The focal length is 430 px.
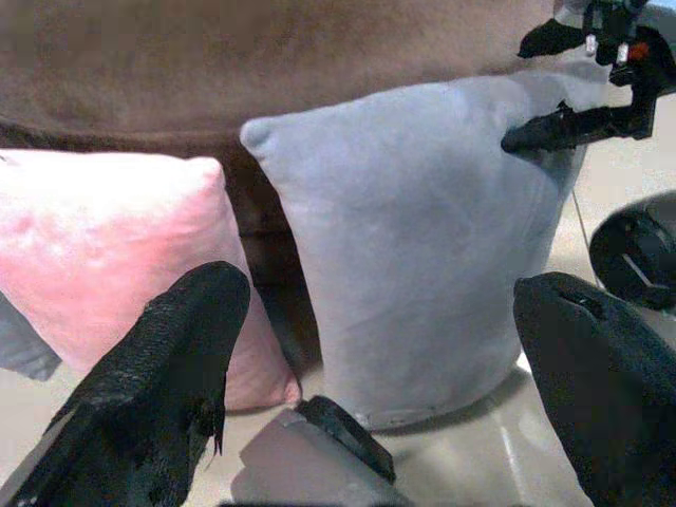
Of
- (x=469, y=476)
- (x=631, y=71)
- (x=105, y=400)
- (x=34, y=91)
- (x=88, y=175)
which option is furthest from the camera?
(x=469, y=476)

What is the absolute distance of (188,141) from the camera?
1.141 ft

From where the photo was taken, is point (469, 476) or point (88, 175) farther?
point (469, 476)

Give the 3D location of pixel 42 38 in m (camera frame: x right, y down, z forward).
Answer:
(-0.253, -0.181, 0.359)

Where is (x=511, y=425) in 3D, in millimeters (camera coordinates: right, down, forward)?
(220, 225, 560)

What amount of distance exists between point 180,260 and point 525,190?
0.877 feet

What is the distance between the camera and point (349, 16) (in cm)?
33.5

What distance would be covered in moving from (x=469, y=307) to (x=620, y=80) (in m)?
0.201

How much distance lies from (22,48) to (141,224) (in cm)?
20.9

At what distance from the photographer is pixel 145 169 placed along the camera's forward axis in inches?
12.15

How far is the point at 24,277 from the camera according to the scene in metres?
0.337

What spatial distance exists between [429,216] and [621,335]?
0.251 metres

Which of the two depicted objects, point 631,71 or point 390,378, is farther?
point 390,378

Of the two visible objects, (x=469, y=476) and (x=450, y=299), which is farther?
(x=469, y=476)

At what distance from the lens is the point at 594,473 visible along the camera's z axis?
74mm

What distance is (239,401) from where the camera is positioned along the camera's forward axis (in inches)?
20.85

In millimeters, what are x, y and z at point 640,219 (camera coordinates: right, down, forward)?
(242, -28, 348)

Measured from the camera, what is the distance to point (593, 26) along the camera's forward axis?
0.261 meters

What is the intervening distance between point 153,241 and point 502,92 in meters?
0.271

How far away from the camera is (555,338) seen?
8.5cm

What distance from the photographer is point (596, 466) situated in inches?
2.87

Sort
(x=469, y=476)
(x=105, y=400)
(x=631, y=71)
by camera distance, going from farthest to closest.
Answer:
(x=469, y=476) → (x=631, y=71) → (x=105, y=400)

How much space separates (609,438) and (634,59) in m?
0.282
